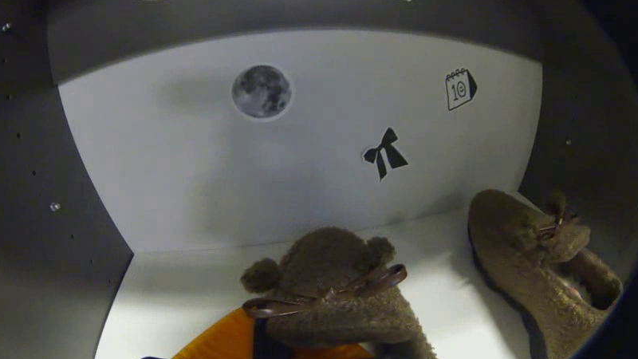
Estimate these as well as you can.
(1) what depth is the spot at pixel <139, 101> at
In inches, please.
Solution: 5.3 in
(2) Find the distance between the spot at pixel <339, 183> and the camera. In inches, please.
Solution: 8.4 in
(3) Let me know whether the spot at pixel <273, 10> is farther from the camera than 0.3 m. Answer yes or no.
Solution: no
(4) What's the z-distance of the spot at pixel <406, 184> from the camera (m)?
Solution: 0.233 m
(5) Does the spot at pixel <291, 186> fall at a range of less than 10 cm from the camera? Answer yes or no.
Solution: no
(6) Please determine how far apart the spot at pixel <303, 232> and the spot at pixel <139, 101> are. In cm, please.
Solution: 18.9 cm
